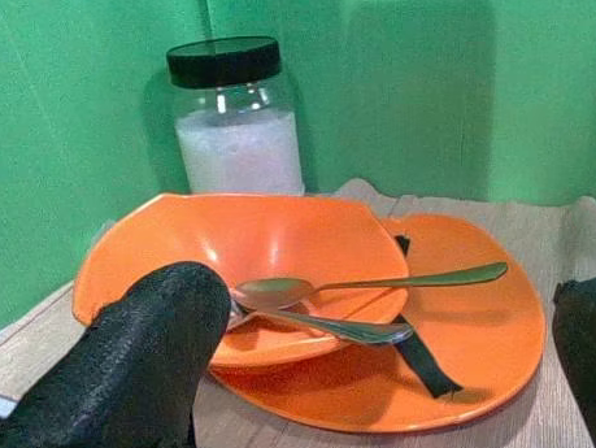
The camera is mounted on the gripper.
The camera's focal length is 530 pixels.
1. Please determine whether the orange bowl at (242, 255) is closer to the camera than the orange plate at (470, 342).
No.
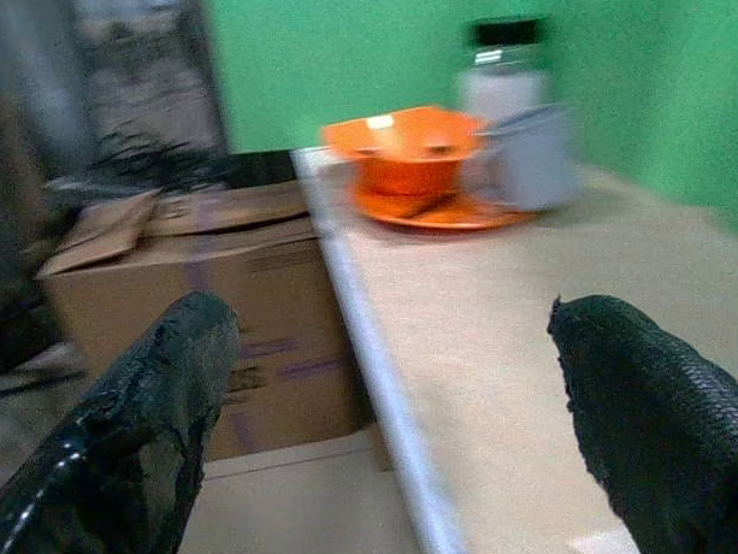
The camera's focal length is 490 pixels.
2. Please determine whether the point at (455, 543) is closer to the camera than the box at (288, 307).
Yes.
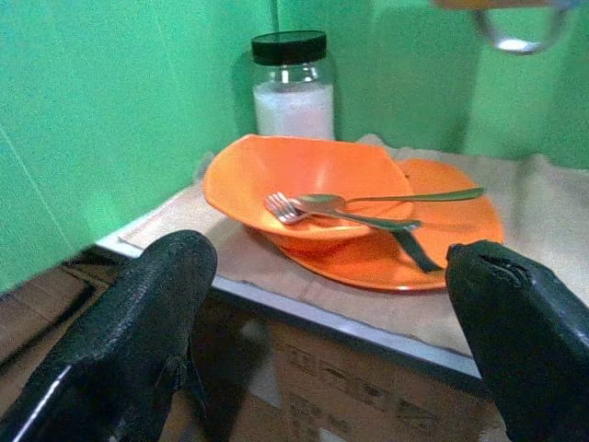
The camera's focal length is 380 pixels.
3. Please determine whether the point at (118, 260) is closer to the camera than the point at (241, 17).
Yes.
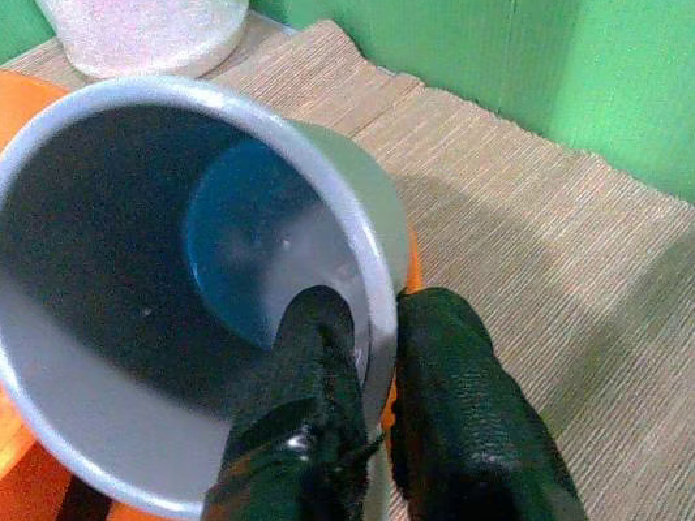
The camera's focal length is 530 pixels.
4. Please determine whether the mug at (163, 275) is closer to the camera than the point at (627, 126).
Yes.
